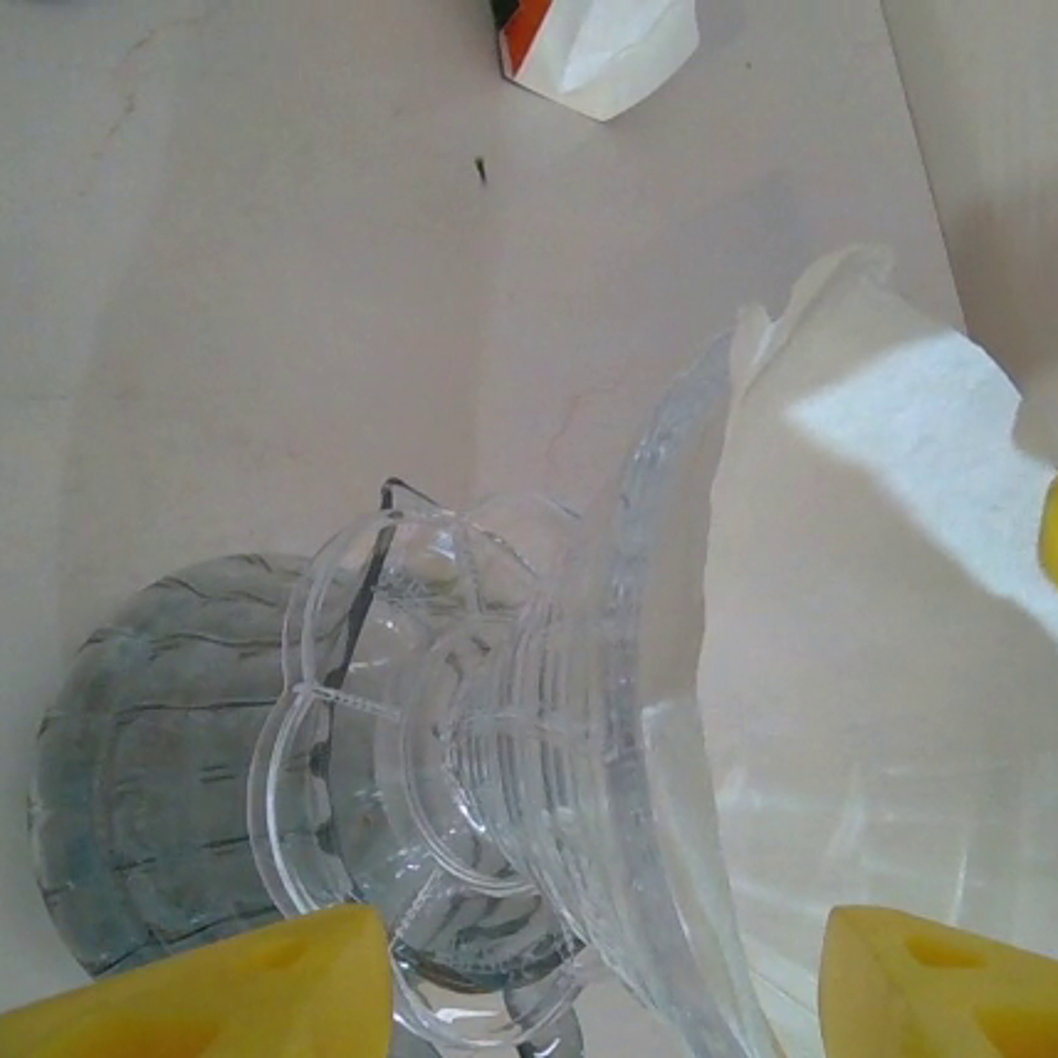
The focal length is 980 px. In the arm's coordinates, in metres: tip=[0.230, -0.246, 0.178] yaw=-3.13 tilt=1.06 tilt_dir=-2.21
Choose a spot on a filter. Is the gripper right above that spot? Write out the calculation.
Filter: pixel (888, 619)
Spot straight below the gripper: (608, 953)
Error right in the picture ~ 0.068 m
Error up in the picture ~ 0.047 m
Picture right, in the arm's axes = (cos(yaw), sin(yaw)) = (cos(-3.13), sin(-3.13)) = (-1.000, -0.012)
Picture up, in the arm's axes = (-sin(yaw), cos(yaw)) = (0.012, -1.000)
Move = error right * picture right + error up * picture up = 0.068 * (-1.000, -0.012) + 0.047 * (0.012, -1.000) = (-0.067, -0.048) m
Target = tip + move = (0.230, -0.246) + (-0.067, -0.048) = (0.163, -0.294) m
Length of the move = sqrt((-0.067)**2 + (-0.048)**2) = 0.082 m
Lined up (within 0.02 m)? 0.082 >= 0.02, so no
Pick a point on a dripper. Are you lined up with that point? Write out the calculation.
Dripper: pixel (517, 742)
Spot straight below the gripper: (608, 953)
Error right in the picture ~ 0.009 m, ignoring height (the point only appears left of the landing spot because of the viewpoint)
Error up in the picture ~ 0.025 m
Picture right, in the arm's axes = (cos(yaw), sin(yaw)) = (cos(-3.13), sin(-3.13)) = (-1.000, -0.012)
Picture up, in the arm's axes = (-sin(yaw), cos(yaw)) = (0.012, -1.000)
Move = error right * picture right + error up * picture up = 0.009 * (-1.000, -0.012) + 0.025 * (0.012, -1.000) = (-0.009, -0.025) m
Target = tip + move = (0.230, -0.246) + (-0.009, -0.025) = (0.221, -0.271) m
Length of the move = sqrt((-0.009)**2 + (-0.025)**2) = 0.027 m
Lined up (within 0.02 m)? 0.027 >= 0.02, so no
